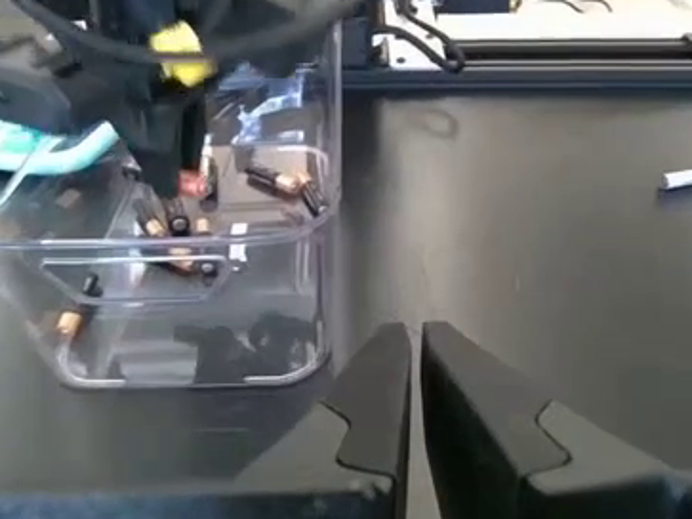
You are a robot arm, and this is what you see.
Tell me the distance between the camera and the surface at (355, 205).

~436 millimeters

Tell me the distance between the camera and the surface at (393, 94).

~560 millimeters

Tell me the distance between the camera and the surface at (681, 266).

~378 millimeters

Tell me the distance between the camera and the surface at (586, 130).

~503 millimeters

Tell me the distance between the camera and the surface at (614, 105).

~535 millimeters

Tell me the distance between the camera and the surface at (346, 224).

~420 millimeters

Quick one: depth of the surface at (271, 138)?

~492 millimeters

